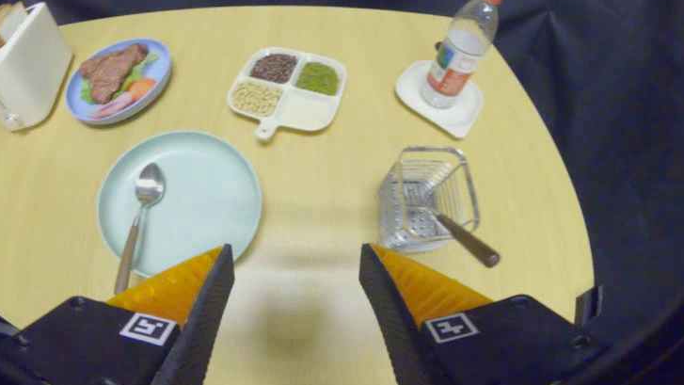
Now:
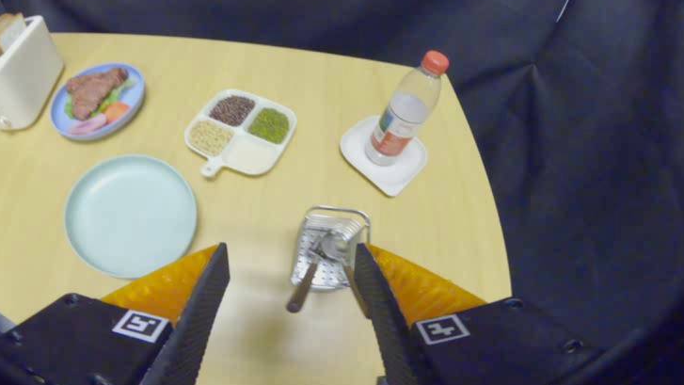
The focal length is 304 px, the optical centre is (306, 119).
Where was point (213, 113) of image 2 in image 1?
[253, 73]
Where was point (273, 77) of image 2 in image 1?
[308, 32]
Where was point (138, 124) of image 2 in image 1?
[169, 98]
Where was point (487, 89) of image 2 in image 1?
[511, 36]
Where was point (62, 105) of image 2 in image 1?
[78, 91]
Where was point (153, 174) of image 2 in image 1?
[199, 145]
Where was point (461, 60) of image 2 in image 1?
hidden
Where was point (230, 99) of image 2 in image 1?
[269, 57]
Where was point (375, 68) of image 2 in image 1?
[406, 20]
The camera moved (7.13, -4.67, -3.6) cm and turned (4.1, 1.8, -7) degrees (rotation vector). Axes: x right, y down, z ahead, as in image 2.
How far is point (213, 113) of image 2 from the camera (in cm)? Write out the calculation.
Same point in image 1: (253, 73)
Lens distortion: too large to triangulate
Depth: about 50.5 cm
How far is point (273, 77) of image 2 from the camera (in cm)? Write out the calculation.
Same point in image 1: (308, 32)
Lens distortion: too large to triangulate
Depth: about 61.2 cm
